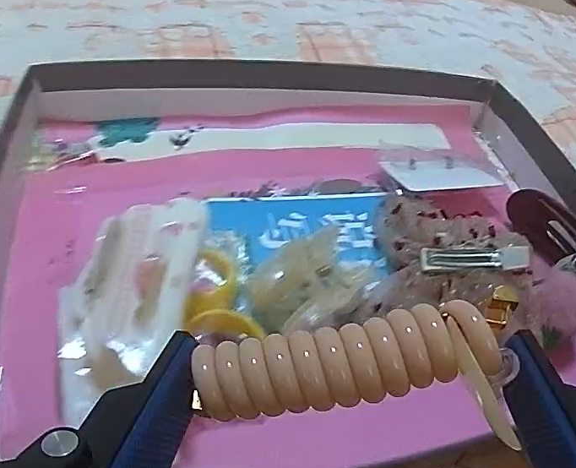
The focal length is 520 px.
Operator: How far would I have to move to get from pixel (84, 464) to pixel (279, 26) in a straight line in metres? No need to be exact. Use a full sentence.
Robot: Pixel (279, 26) lies at a distance from pixel (84, 464) of about 0.38 metres.
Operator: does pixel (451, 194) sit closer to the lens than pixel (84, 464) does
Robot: no
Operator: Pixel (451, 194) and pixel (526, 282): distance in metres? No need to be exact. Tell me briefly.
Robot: The Euclidean distance from pixel (451, 194) to pixel (526, 282) measures 0.08 metres.
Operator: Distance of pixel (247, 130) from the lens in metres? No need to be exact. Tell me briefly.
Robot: Measured from the camera, pixel (247, 130) is 0.30 metres away.
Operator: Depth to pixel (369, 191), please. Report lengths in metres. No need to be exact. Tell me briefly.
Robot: The depth at pixel (369, 191) is 0.28 metres.
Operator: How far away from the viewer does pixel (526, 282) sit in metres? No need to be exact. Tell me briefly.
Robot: From the lens, pixel (526, 282) is about 0.20 metres away.
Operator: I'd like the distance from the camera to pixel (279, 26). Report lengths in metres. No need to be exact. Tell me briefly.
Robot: From the lens, pixel (279, 26) is about 0.40 metres away.
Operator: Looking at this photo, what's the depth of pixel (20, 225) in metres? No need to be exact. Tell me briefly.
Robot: From the lens, pixel (20, 225) is about 0.23 metres away.
